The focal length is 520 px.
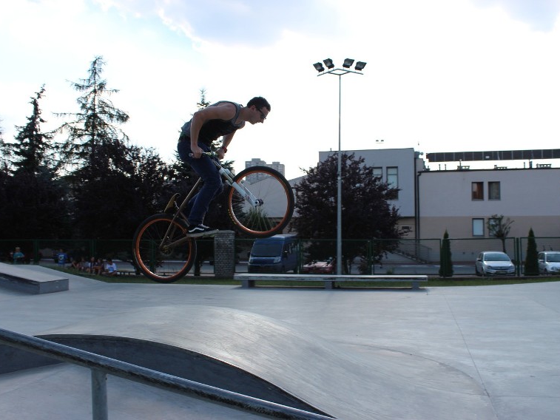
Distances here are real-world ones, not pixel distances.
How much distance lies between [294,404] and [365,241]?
22.3m

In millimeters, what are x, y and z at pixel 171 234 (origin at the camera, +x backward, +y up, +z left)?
(-6096, -288, 1252)

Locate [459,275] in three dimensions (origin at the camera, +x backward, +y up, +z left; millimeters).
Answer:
(-27336, -3454, -9443)

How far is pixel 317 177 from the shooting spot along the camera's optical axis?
88.3ft

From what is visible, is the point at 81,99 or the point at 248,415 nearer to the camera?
the point at 248,415

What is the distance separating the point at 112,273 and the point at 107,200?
14.4m

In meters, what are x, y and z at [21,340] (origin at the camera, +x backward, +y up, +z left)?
(-2.57, -0.64, 1.26)

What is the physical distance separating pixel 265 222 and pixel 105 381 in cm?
350

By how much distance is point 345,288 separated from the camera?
21.1 m

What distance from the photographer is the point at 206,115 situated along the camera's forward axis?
521 cm

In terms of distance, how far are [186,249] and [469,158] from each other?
58160mm

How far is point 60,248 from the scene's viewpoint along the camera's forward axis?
28712mm

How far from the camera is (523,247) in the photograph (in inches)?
1078

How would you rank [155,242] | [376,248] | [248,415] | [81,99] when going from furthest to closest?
[81,99] → [376,248] → [155,242] → [248,415]

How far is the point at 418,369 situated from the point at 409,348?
1.51 metres

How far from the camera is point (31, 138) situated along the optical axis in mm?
47159

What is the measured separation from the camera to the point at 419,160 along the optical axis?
152 ft

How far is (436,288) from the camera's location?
20664 mm

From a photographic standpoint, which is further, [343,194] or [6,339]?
[343,194]

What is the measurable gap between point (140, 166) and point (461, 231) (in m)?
37.0

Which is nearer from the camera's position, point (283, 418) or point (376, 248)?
point (283, 418)

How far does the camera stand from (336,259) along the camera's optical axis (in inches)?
1040

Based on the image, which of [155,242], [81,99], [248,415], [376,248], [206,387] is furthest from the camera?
[81,99]
